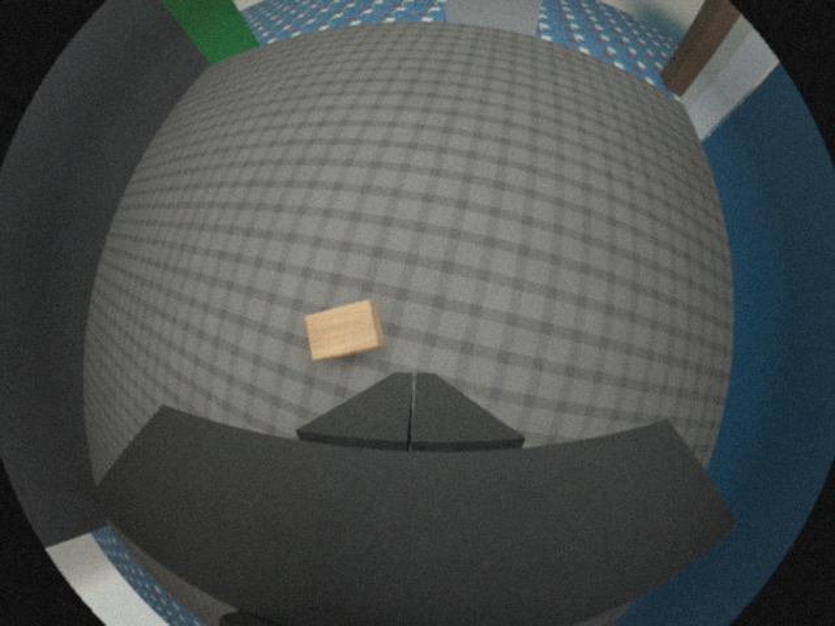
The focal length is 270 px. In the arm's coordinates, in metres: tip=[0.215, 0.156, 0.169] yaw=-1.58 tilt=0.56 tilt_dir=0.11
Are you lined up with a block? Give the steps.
Block: at (345, 330)
Going straight down, the gripper lands at: (425, 368)
Gap right in the picture ≈ -0.052 m
Gap up in the picture ≈ 0.024 m
Picture right, in the arm's axes = (cos(yaw), sin(yaw)) = (cos(-1.58), sin(-1.58)) = (-0.009, -1.000)
Picture up, in the arm's axes = (-sin(yaw), cos(yaw)) = (1.000, -0.009)
Move = gap right * picture right + gap up * picture up = -0.052 * (-0.009, -1.000) + 0.024 * (1.000, -0.009) = (0.024, 0.052) m
Target = tip + move = (0.215, 0.156) + (0.024, 0.052) = (0.239, 0.208) m
Length of the move = sqrt(0.024^2 + 0.052^2) = 0.057 m
Lined up (within 0.02 m)? 0.057 >= 0.02, so no
